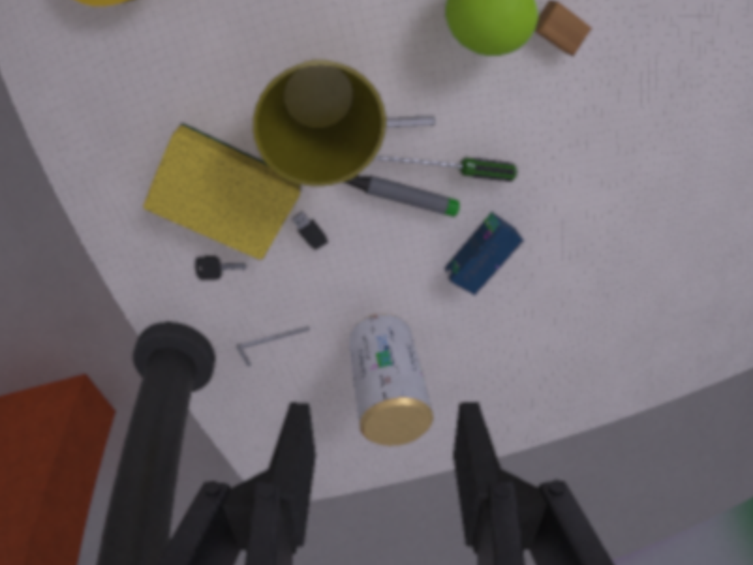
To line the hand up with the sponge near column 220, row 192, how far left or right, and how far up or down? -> Left: 13 centimetres, up: 1 centimetre.
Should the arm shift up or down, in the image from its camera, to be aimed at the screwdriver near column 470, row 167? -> Up.
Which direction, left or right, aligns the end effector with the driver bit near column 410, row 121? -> Right.
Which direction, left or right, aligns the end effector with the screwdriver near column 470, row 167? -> Right.
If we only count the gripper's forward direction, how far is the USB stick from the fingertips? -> 29 centimetres.
